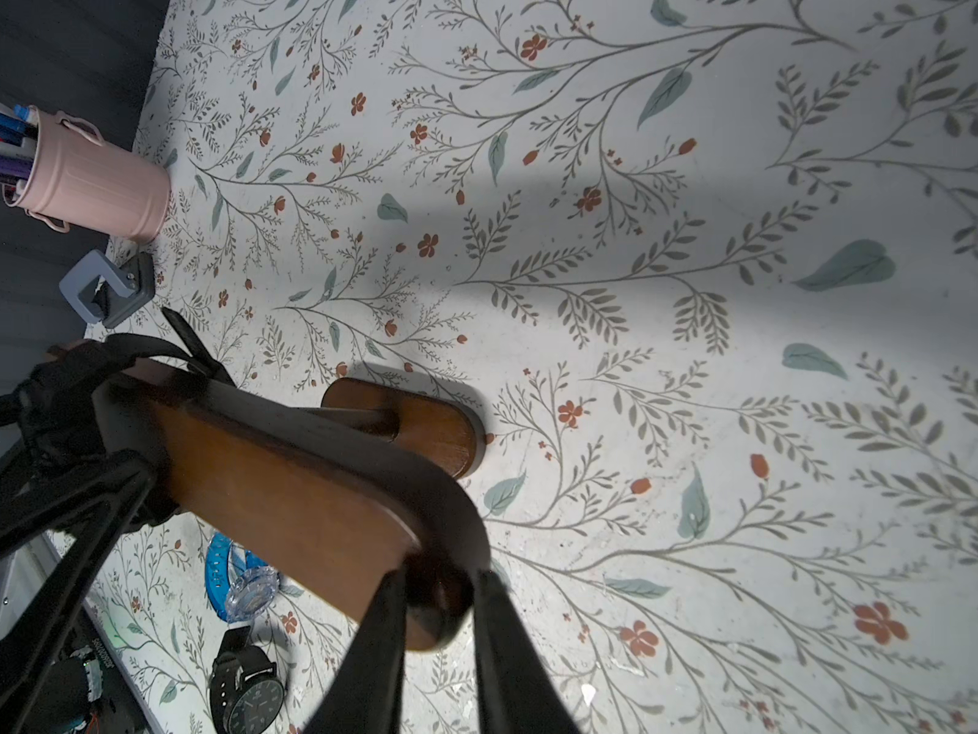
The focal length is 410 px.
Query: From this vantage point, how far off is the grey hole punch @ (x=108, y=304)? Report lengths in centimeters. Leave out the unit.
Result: 49.7
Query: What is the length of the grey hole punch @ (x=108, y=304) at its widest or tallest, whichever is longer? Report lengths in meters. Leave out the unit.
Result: 0.112
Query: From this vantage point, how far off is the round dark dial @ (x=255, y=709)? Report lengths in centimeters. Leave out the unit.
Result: 29.6
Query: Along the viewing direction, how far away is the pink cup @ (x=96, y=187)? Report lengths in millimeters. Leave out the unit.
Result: 417
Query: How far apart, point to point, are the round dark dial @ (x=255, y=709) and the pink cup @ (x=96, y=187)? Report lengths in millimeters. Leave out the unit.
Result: 470
